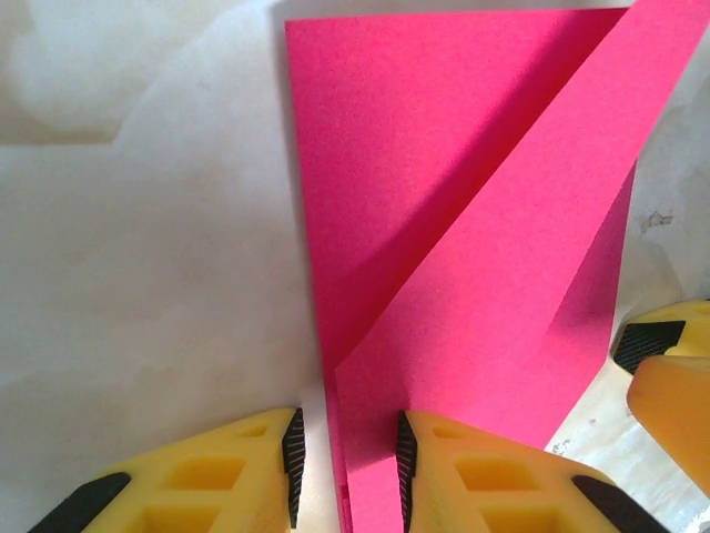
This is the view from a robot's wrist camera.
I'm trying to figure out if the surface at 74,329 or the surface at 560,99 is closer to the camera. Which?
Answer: The surface at 74,329
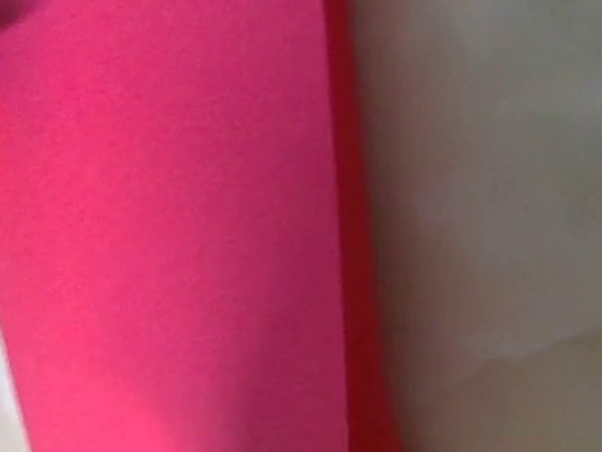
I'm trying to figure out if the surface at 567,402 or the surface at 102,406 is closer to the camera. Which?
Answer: The surface at 567,402
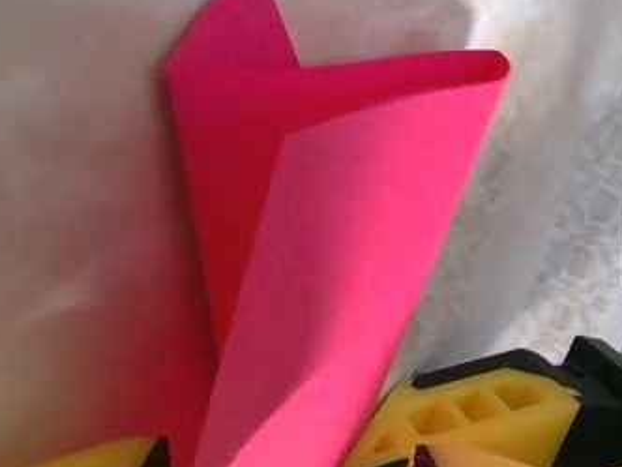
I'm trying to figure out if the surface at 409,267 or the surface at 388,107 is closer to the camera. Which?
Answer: The surface at 388,107
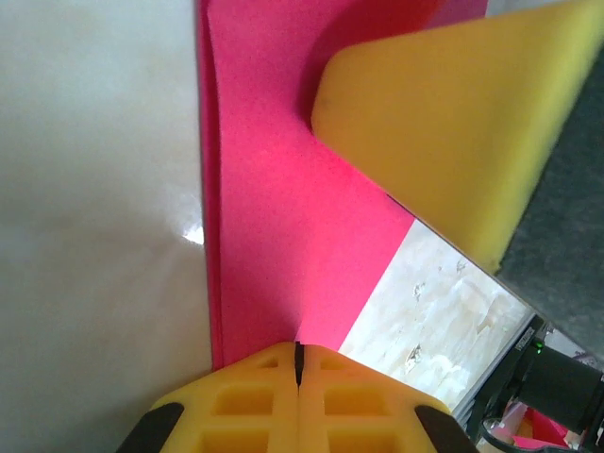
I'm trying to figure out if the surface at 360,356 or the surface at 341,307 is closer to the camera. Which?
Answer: The surface at 341,307
